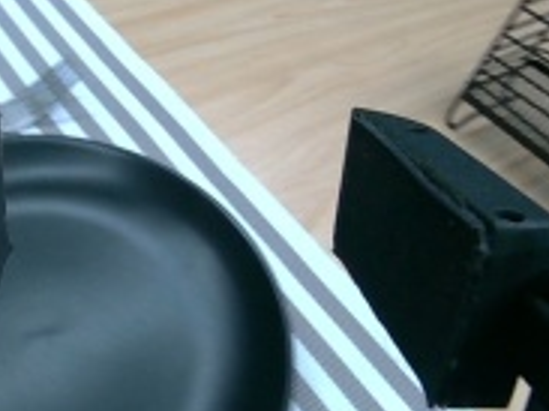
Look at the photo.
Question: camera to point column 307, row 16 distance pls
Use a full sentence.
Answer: The distance between the lens and point column 307, row 16 is 517 mm.

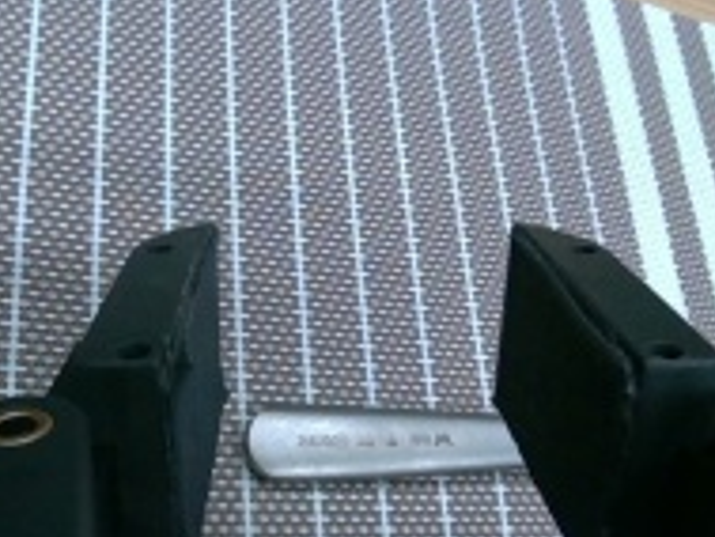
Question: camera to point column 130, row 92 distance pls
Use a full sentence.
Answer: The distance between the lens and point column 130, row 92 is 158 mm.

